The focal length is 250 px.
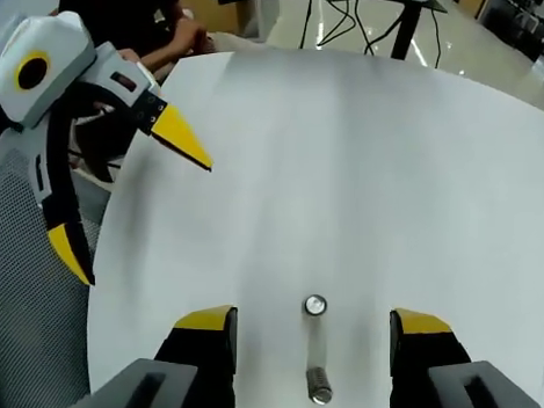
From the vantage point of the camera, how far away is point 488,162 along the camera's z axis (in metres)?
0.235

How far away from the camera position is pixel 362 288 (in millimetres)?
197

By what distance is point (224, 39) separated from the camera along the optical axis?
72.6cm

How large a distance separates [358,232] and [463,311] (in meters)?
0.140

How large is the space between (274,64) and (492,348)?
1.564ft

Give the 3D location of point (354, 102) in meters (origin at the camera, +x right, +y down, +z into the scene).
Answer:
(0.104, -0.134, 0.289)

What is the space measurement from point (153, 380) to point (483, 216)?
1.056ft

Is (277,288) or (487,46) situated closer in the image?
(277,288)

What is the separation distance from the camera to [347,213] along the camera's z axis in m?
0.227

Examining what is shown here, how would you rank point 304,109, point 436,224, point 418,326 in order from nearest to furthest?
1. point 418,326
2. point 436,224
3. point 304,109

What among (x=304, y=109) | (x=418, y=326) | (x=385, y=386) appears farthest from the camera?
(x=304, y=109)

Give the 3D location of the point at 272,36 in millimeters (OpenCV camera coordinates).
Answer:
(-53, -1409, 1732)

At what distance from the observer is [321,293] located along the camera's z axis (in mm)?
199

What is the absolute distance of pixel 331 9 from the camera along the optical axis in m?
2.010

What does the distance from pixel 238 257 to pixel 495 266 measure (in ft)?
0.915

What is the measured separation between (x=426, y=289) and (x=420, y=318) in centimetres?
13.8

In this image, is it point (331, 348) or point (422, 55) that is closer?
point (331, 348)

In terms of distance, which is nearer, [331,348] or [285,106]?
[331,348]

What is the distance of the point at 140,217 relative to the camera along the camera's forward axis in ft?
0.816

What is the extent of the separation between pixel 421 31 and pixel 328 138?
276.4 centimetres

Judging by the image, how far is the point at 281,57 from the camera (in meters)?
0.346

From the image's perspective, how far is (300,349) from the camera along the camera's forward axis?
18.1 cm

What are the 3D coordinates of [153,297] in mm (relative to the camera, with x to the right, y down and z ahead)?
(-119, 90, 210)
